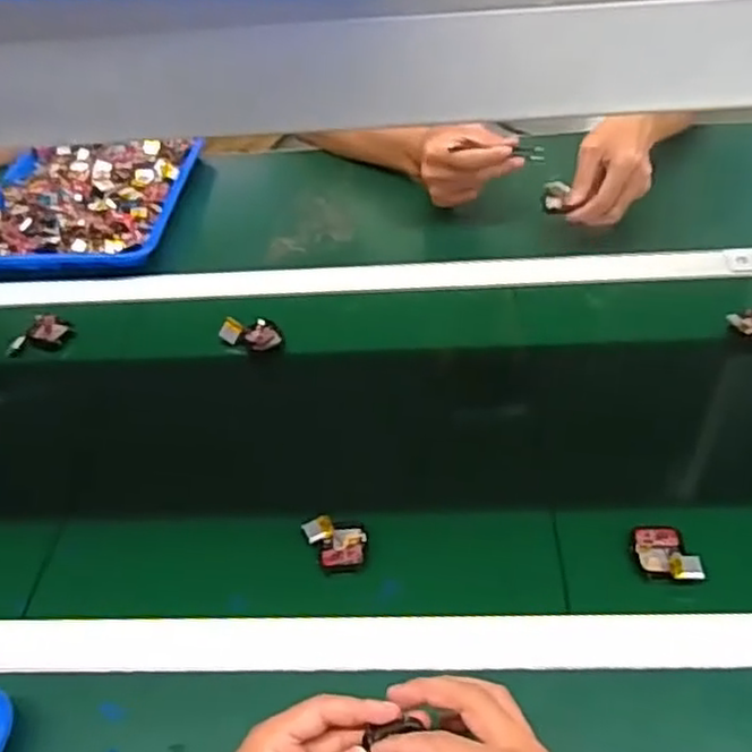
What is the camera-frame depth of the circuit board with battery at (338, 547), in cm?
61.0
